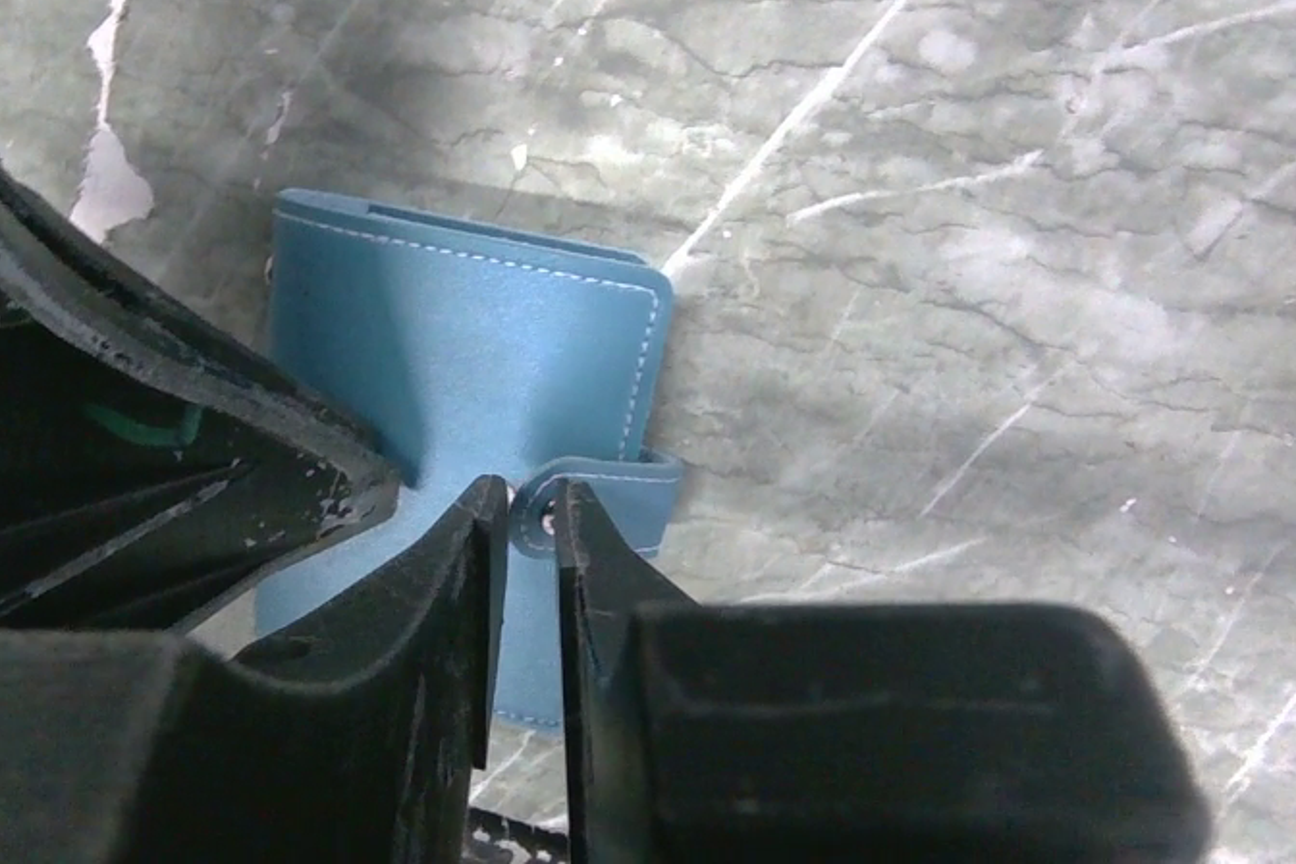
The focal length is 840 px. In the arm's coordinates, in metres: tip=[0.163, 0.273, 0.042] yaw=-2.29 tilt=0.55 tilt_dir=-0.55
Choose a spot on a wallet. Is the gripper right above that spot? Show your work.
Wallet: at (477, 332)
Going straight down, the gripper lands at: (546, 456)
Gap right in the image ≈ -0.013 m
Gap up in the image ≈ 0.026 m
Image right, in the arm's axes = (cos(yaw), sin(yaw)) = (cos(-2.29), sin(-2.29)) = (-0.659, -0.752)
Image up, in the arm's axes = (-sin(yaw), cos(yaw)) = (0.752, -0.659)
Move = gap right * image right + gap up * image up = -0.013 * (-0.659, -0.752) + 0.026 * (0.752, -0.659) = (0.028, -0.007) m
New position = tip + move = (0.163, 0.273) + (0.028, -0.007) = (0.191, 0.266) m
Distance to move = sqrt(0.028^2 + (-0.007)^2) = 0.029 m
Lined up (within 0.02 m)? 0.029 >= 0.02, so no
